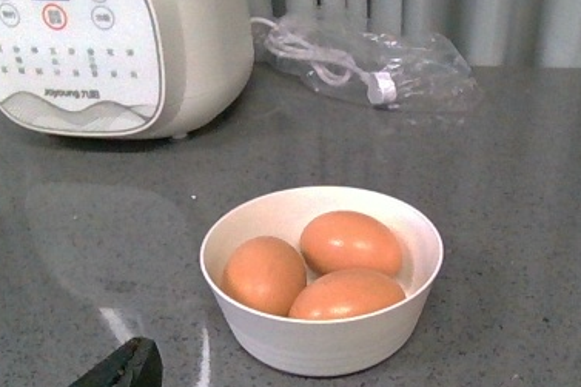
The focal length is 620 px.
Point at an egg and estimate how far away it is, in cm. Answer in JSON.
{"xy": [341, 239], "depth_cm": 32.3}
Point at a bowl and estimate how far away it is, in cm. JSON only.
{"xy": [352, 344], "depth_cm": 26.7}
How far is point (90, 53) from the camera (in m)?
0.448
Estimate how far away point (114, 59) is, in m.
0.449
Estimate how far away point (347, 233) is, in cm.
32.4
